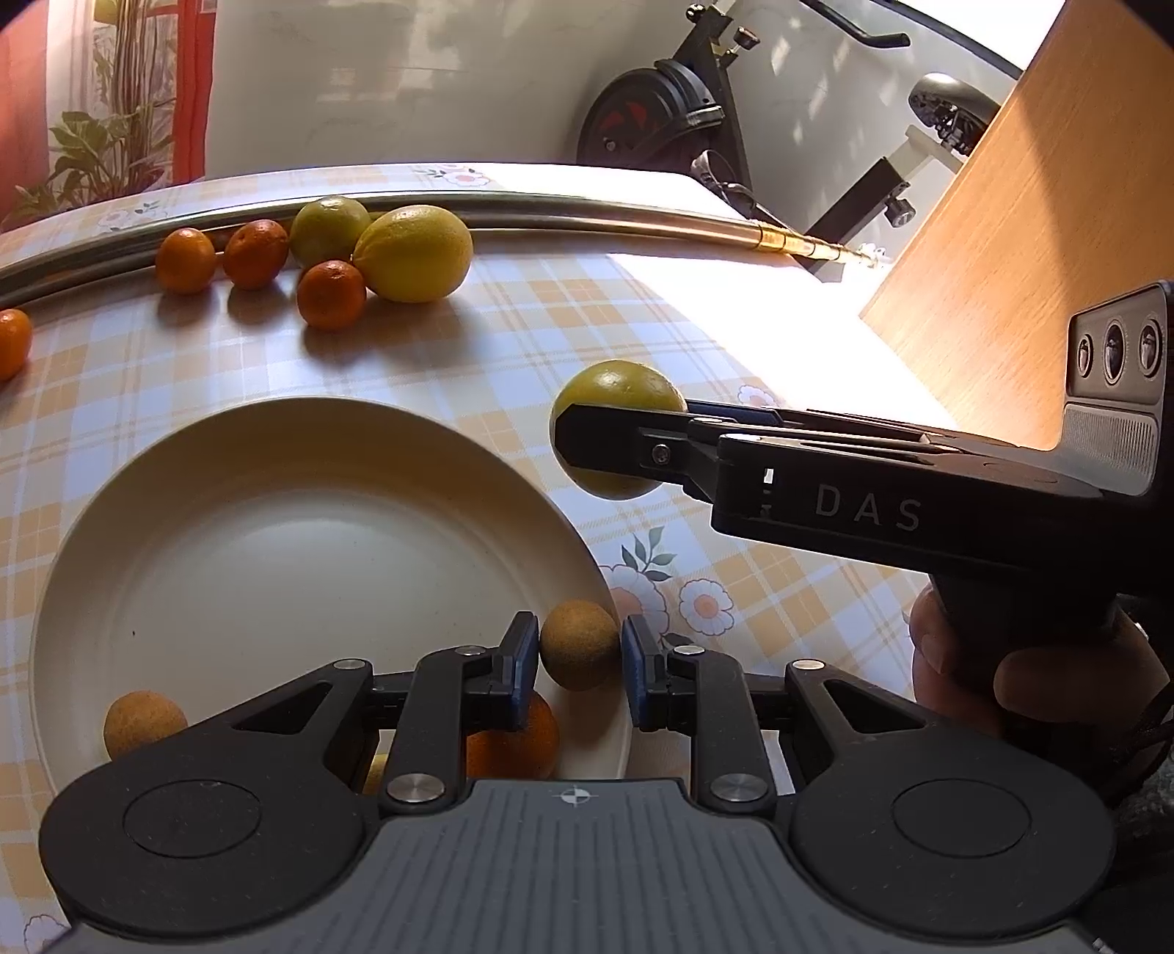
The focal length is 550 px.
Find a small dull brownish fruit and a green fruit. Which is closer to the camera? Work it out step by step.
Small dull brownish fruit: at (580, 637), depth ≈ 13.5 cm
Green fruit: at (328, 227), depth ≈ 24.8 cm
Comparison: 13.5 < 24.8
Closer: small dull brownish fruit
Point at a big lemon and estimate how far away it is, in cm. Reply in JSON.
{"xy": [413, 253], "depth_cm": 24.7}
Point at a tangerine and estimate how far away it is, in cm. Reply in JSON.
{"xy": [185, 260], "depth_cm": 21.8}
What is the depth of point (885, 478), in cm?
9.4
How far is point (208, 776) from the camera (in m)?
0.053
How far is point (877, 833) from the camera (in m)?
0.047
